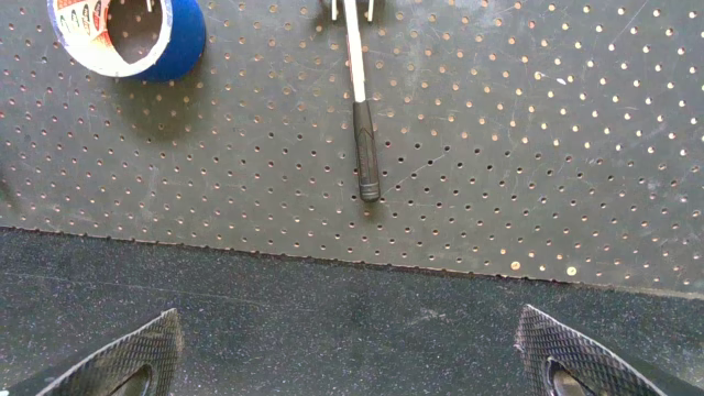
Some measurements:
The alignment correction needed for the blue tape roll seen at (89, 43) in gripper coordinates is 20.7 cm to the left and 5.0 cm up.
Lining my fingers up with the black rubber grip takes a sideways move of 1.2 cm to the right.
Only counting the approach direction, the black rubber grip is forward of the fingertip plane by 21.8 cm.
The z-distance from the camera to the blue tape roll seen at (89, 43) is 27.8 cm.
